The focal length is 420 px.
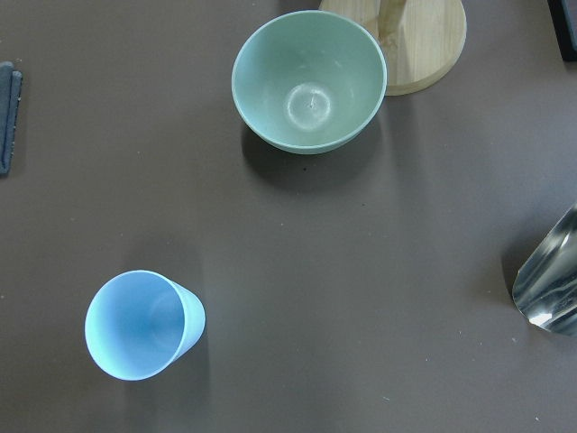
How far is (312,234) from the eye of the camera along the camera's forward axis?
15.23 inches

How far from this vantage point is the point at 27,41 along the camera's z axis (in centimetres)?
46.4

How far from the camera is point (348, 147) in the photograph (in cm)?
40.3

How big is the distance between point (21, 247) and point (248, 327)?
24.0 cm

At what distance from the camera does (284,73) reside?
1.332 ft

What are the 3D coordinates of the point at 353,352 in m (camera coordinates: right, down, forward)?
(0.056, 0.119, 0.361)

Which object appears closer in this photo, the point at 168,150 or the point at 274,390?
the point at 274,390

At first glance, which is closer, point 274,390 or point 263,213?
point 274,390

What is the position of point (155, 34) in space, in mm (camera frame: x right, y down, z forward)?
(-145, -195, 451)

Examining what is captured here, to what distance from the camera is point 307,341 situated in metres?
0.366

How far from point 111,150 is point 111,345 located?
0.664ft

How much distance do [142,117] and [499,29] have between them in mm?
372

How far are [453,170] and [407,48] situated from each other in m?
0.129

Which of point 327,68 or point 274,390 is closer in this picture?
point 274,390

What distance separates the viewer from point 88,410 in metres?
0.369

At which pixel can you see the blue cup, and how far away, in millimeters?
(142, 325), 373 millimeters

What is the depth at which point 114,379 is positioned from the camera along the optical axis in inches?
14.70

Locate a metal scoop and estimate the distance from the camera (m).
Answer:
[549, 280], 0.339 m

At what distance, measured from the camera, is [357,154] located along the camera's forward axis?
40.1cm
